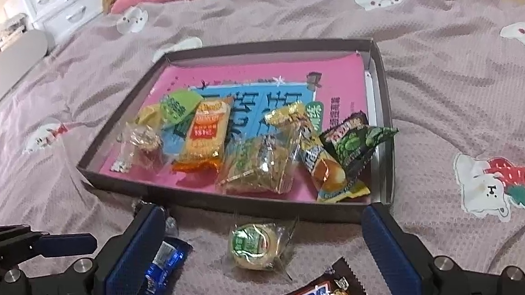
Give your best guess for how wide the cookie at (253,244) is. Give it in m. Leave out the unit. 0.040
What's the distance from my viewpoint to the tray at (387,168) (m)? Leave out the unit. 0.193
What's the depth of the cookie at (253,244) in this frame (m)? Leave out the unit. 0.179
